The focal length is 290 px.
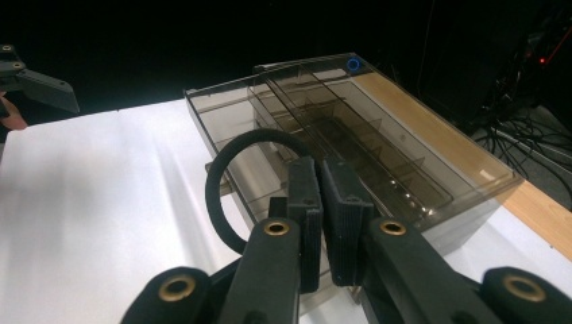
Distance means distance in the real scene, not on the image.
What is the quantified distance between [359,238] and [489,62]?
62.46 inches

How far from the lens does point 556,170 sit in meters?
1.44

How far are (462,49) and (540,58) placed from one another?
0.59m

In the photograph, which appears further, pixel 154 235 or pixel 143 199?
pixel 143 199

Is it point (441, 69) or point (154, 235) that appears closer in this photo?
point (154, 235)

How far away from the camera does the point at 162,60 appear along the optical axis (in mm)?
888

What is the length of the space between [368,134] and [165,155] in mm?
242

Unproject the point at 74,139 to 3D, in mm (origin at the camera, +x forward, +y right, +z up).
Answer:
(363, -263, 27)

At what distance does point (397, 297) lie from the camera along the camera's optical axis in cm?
5.4

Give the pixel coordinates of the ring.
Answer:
(220,176)

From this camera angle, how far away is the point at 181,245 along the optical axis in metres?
0.28

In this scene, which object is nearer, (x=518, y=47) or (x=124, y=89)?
(x=124, y=89)

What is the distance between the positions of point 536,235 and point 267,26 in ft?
3.12

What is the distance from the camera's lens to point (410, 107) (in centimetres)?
29.6

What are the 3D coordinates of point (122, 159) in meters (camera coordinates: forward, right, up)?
(0.346, -0.194, 0.002)

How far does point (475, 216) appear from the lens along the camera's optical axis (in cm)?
22.4

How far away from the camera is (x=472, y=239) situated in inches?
11.87

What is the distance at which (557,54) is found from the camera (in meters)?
1.55
